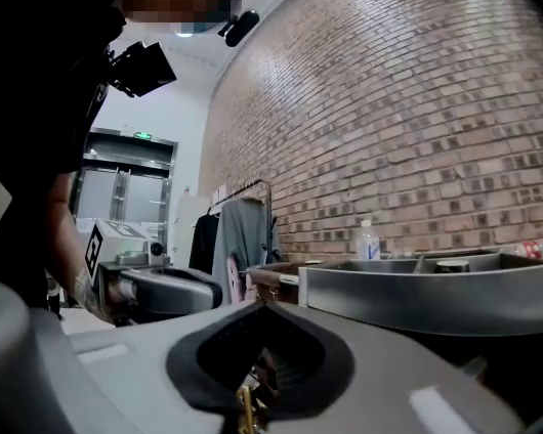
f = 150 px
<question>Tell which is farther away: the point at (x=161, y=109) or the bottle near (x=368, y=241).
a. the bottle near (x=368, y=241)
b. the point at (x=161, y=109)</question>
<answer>b. the point at (x=161, y=109)</answer>
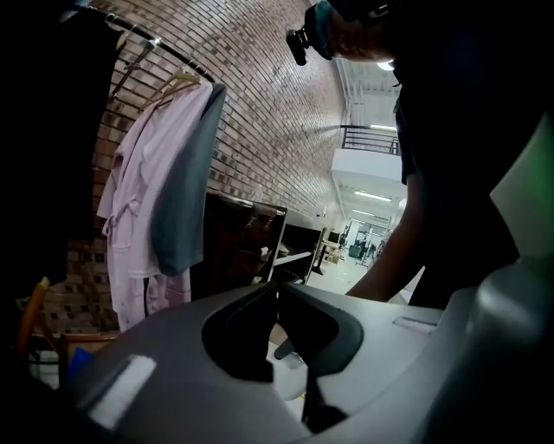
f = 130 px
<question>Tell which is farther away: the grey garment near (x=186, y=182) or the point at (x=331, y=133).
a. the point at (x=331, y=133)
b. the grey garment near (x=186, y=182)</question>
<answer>a. the point at (x=331, y=133)</answer>
